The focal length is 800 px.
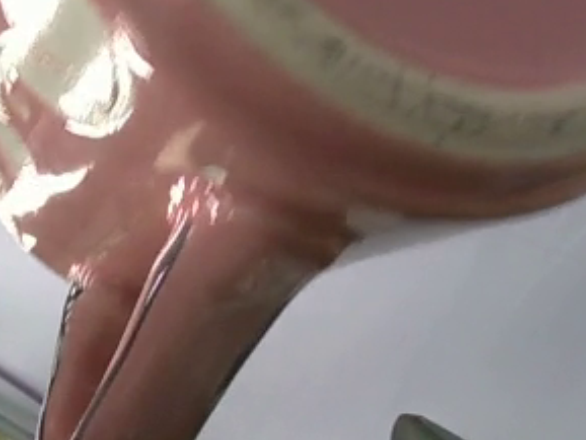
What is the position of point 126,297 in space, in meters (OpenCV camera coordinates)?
(-0.024, 0.011, 0.112)

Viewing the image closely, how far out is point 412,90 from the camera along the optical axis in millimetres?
73

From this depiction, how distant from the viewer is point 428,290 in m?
0.781

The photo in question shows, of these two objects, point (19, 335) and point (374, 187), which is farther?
point (19, 335)

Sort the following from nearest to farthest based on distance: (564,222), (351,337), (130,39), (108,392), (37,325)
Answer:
(130,39) → (108,392) → (564,222) → (351,337) → (37,325)

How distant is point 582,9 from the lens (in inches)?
3.28

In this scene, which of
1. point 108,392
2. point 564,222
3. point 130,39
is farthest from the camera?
point 564,222

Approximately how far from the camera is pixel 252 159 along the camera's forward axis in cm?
7.7

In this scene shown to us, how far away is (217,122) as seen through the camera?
75 millimetres

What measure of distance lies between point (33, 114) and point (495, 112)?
0.055 metres

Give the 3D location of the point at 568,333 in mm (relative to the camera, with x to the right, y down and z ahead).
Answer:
(253, 107, 767)

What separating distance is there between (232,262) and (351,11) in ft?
0.097

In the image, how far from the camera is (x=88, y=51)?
0.080 metres

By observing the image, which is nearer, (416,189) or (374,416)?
(416,189)

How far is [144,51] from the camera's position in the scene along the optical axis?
73 millimetres

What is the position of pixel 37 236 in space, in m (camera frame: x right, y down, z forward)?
(-0.039, 0.002, 0.120)

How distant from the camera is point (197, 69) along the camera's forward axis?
71mm

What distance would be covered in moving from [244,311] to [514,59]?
0.129 feet

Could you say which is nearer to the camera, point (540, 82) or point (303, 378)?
point (540, 82)

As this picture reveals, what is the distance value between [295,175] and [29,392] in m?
0.909

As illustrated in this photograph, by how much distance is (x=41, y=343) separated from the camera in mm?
880
